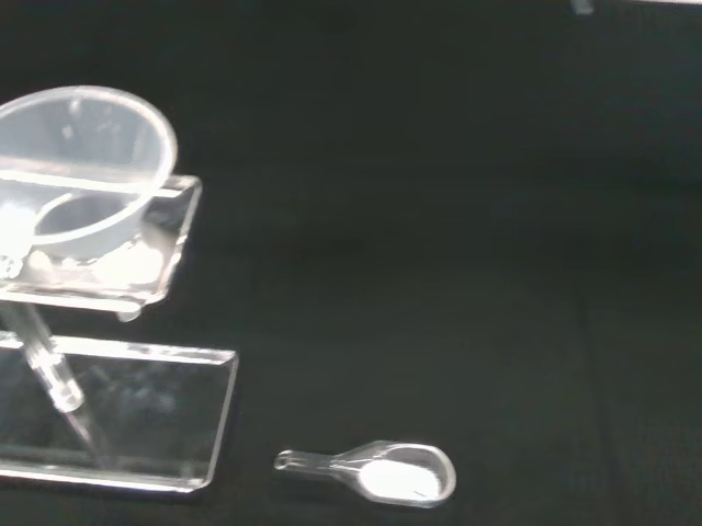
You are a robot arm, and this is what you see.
> Need depth of the spot at pixel x=612, y=401 from the camera. I need it in inches.
Approximately 17.9 inches.
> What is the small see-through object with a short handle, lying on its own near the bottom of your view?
It looks like a small clear scoop.
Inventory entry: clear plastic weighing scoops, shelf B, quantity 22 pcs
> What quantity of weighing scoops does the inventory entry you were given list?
22 pcs
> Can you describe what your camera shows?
A clear scoop lies on a dark surface, to the right of a transparent stand holding a round, translucent cup-like container.
> Is it the spot at pixel x=615, y=178 or the spot at pixel x=619, y=432 that's closer to the camera?
That would be the spot at pixel x=619, y=432.
> For this photo, is the spot at pixel x=516, y=148 or the spot at pixel x=221, y=495 closer to the camera?
The nearer one is the spot at pixel x=221, y=495.
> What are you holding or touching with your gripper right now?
No gripper fingers are clearly visible, and nothing appears to be held.
> Give me the range from the camera to the small scoop seen at x=378, y=476. I need it in inches.
16.0 inches.
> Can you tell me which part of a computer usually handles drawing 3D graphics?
The graphics processor (GPU)
